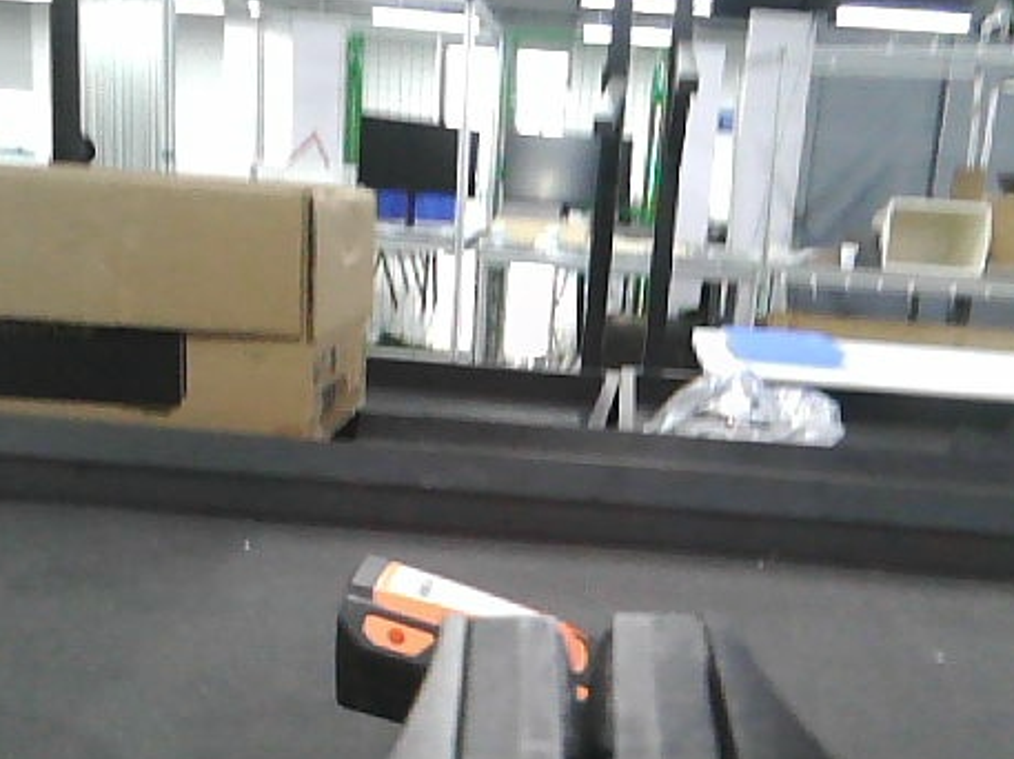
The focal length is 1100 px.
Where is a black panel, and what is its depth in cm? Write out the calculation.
Position in the image: (52, 360)
Edge pixels: (43, 398), (48, 323)
Apparent size = √((48 - 43)² + (398 - 323)²) = 75 px
Actual size ≈ 7.1 cm
Depth = focal length × actual size / apparent size = 1100 × 7.1 / 75 = 104.1 cm
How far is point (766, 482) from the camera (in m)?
0.972
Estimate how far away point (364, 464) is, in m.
0.986
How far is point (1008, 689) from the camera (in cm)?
76.4
